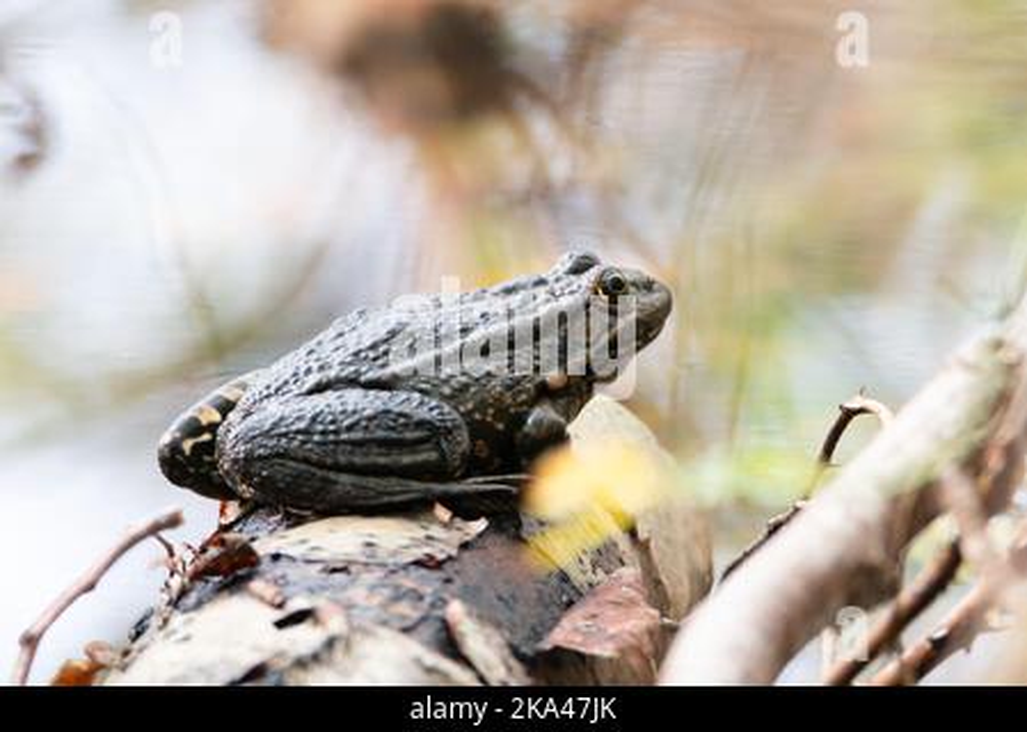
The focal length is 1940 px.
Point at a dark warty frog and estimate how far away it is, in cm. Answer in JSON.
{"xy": [419, 394], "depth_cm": 33.9}
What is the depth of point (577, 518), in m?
0.349
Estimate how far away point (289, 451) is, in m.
0.329
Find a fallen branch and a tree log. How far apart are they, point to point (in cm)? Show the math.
Fallen branch: at (85, 589), depth ≈ 29.1 cm
Tree log: at (417, 600), depth ≈ 29.2 cm
Offset across the image ≈ 5.0 cm
Depth offset = 29.2 - 29.1 = 0.1 cm
Total distance = √(offset across the image² + depth offset²) = √(5.0² + 0.1²) = 5.0 cm
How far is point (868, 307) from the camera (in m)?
0.463
